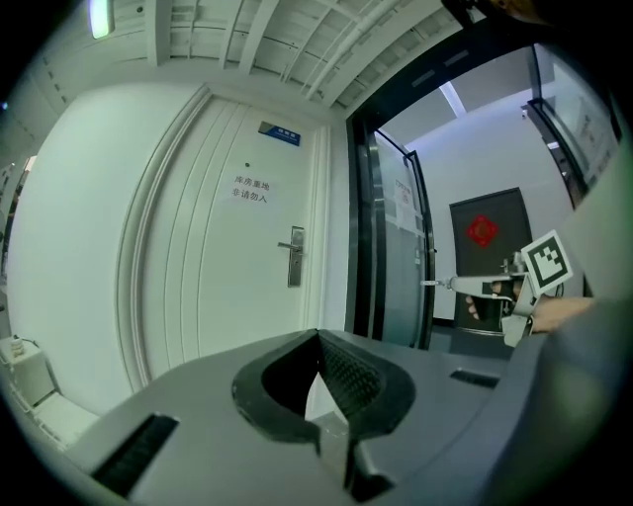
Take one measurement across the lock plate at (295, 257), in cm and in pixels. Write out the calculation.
True span ≈ 32.5 cm
Edge pixels: (291, 229), (291, 287)
Span in the image = 287 − 229 = 58 px
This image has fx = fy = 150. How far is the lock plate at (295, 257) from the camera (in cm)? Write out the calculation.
Depth = focal length × true span / span in the image = 150 × 32.5 / 58 = 84.1 cm
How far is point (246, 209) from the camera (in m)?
0.724
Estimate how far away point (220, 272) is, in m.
0.621
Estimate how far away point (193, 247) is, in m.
0.568
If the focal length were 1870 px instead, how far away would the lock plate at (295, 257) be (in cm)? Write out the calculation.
Depth = focal length × true span / span in the image = 1870 × 32.5 / 58 = 1047.8 cm
